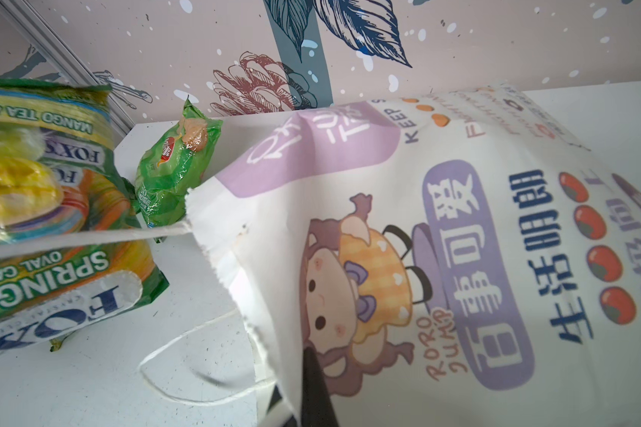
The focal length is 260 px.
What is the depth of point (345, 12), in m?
0.392
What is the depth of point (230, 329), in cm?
31.2
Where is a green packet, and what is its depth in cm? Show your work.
Pixel: (173, 165)
Edge pixels: (145, 220), (200, 111)
Apparent size = √((200 - 145)² + (220 - 111)²) = 122 px
True size ≈ 19.5 cm
Distance from the camera = focal length × true size / apparent size = 260 × 19.5 / 122 = 41.6 cm
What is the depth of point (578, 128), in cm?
31.7
